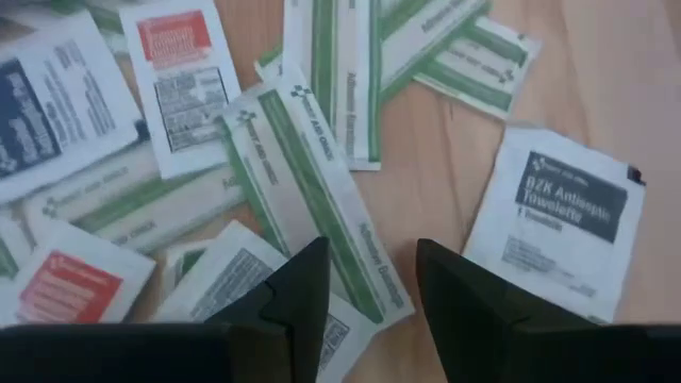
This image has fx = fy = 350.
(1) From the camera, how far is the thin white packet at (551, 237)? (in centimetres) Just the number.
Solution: 11.6
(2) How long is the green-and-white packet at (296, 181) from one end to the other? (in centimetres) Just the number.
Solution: 8.0
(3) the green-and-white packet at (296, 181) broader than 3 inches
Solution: No.
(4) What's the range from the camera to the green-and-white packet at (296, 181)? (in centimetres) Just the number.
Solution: 11.3
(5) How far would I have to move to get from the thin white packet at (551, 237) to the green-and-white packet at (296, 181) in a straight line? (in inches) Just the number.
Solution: 3.5
